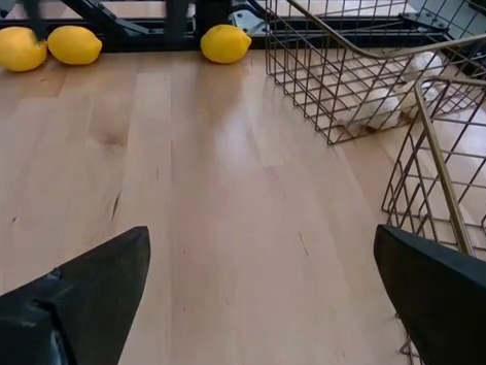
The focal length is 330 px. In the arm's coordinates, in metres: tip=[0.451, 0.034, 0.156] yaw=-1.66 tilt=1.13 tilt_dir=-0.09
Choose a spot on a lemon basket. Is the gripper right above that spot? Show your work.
Lemon basket: at (471, 197)
Spot straight below the gripper: below the picture
Error right in the picture ≈ 0.235 m
Error up in the picture ≈ 0.163 m
Picture right, in the arm's axes = (cos(yaw), sin(yaw)) = (cos(-1.66), sin(-1.66)) = (-0.089, -0.996)
Picture up, in the arm's axes = (-sin(yaw), cos(yaw)) = (0.996, -0.089)
Move = error right · picture right + error up · picture up = 0.235 · (-0.089, -0.996) + 0.163 · (0.996, -0.089) = (0.141, -0.249) m
New position = tip + move = (0.451, 0.034) + (0.141, -0.249) = (0.592, -0.215) m
Distance to move = √(0.141² + (-0.249)²) = 0.286 m
Lined up (within 0.02 m)? 0.286 ≥ 0.02, so no
